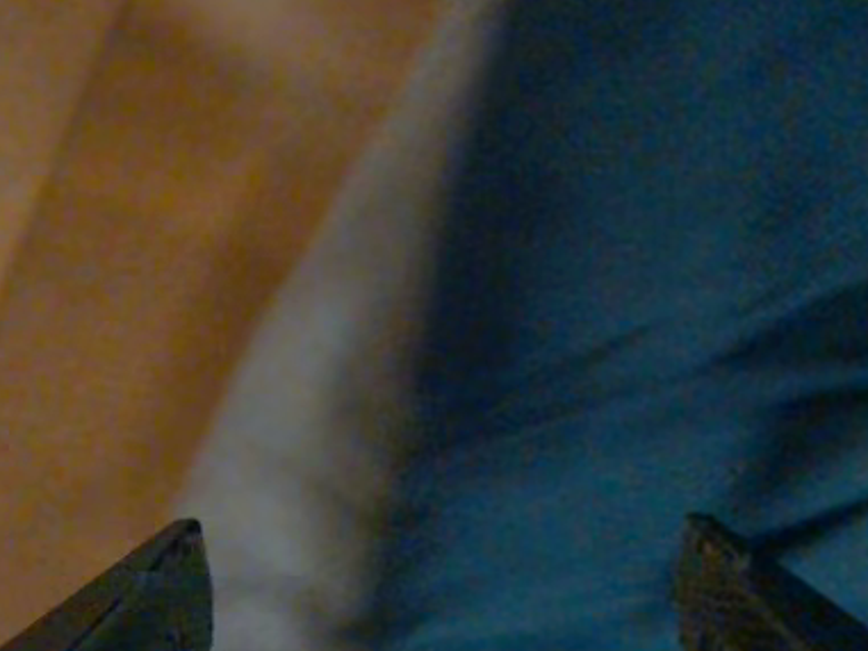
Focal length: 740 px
How far across, left or right, is the dark navy-blue fabric garment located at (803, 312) from the jaws? Report lengths in centimetres. Use signs: + is right. -> 8.0
Is the gripper going to be short of the dark navy-blue fabric garment even after moving 11 centimeters in the direction it points? -> No
